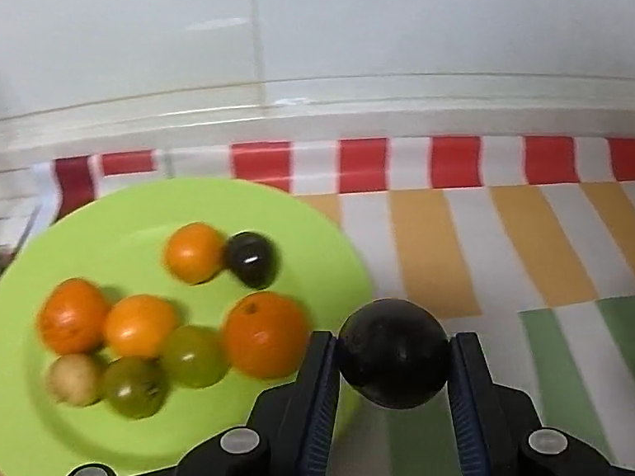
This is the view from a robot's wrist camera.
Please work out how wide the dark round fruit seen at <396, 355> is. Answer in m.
Around 0.028 meters across.
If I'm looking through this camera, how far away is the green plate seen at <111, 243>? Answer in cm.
About 27.2 centimeters.
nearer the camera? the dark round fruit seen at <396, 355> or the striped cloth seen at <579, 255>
Pretty sure it's the dark round fruit.
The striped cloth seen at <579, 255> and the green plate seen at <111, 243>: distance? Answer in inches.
Roughly 11.3 inches in a straight line.
